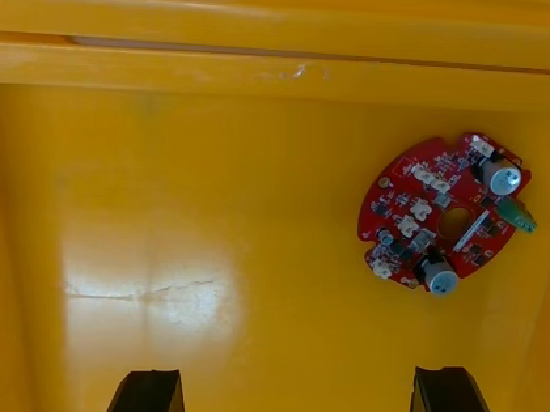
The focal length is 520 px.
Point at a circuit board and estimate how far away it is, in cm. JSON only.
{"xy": [432, 195], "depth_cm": 25.7}
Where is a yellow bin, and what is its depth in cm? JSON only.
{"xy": [210, 17], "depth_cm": 17.5}
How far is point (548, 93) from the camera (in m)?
0.19
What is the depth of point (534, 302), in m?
0.30
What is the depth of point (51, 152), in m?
0.26
